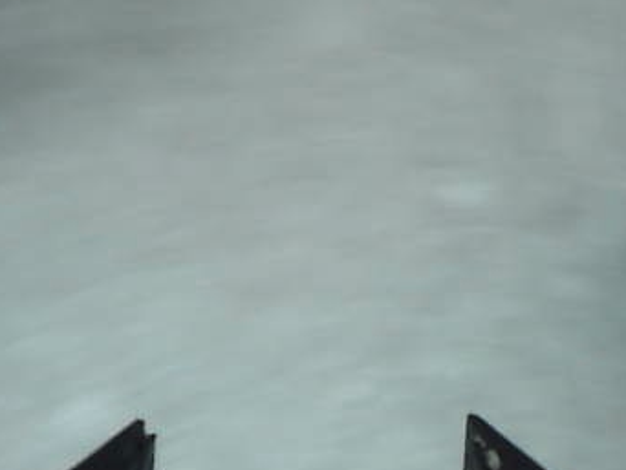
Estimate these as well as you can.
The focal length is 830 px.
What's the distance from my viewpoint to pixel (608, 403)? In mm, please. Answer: About 261 mm.
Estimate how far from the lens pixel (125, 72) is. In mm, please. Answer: About 207 mm.
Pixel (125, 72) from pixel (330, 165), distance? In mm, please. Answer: About 58 mm.
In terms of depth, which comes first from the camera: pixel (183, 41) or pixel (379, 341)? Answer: Pixel (183, 41).
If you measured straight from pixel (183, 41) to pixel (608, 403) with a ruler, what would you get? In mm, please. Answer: About 169 mm.
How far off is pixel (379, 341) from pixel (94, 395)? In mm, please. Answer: About 83 mm.
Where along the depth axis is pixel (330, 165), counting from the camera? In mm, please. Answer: About 223 mm.
